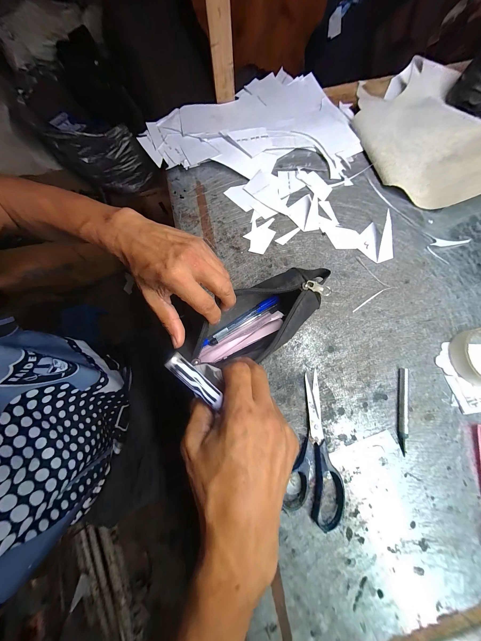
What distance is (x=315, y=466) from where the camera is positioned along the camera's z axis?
10.64 inches

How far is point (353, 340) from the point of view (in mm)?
310

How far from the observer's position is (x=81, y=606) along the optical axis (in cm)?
87.1

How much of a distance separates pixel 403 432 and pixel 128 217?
43.0 centimetres

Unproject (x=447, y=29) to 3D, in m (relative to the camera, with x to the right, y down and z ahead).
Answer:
(1.074, -1.508, 1.055)

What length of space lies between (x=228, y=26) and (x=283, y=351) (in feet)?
1.717

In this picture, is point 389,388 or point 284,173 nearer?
point 389,388

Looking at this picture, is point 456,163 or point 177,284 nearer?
point 177,284

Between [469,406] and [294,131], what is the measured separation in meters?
0.536

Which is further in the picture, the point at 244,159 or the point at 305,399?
the point at 244,159

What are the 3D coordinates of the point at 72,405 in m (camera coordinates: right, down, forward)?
(-0.238, 0.120, 0.289)

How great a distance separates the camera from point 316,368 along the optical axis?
30.1 cm

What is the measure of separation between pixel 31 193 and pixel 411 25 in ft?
6.361

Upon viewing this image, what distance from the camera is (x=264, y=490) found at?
0.478 feet

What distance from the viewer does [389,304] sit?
322mm

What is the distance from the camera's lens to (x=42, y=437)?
9.15 inches

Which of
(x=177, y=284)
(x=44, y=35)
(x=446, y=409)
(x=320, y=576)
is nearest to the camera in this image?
(x=177, y=284)

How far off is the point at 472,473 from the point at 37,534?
0.528 m

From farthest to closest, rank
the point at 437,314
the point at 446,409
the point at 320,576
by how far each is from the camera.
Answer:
the point at 437,314, the point at 446,409, the point at 320,576

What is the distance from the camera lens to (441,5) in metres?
0.971

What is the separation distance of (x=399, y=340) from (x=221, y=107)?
0.551 m

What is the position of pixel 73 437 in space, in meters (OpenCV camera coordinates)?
(-0.222, 0.156, 0.270)

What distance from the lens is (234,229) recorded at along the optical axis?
353mm
